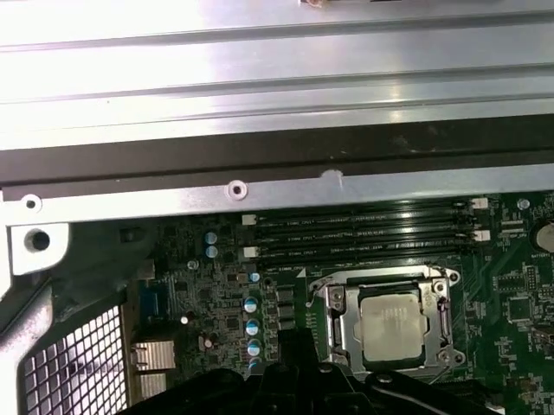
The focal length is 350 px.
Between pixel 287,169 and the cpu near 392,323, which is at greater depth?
The cpu near 392,323
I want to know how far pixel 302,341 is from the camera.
13.8 centimetres
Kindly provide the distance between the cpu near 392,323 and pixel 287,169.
18.1 centimetres
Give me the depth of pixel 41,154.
8.2 centimetres
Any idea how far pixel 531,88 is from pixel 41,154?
31.9 centimetres
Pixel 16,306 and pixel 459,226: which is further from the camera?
Pixel 459,226
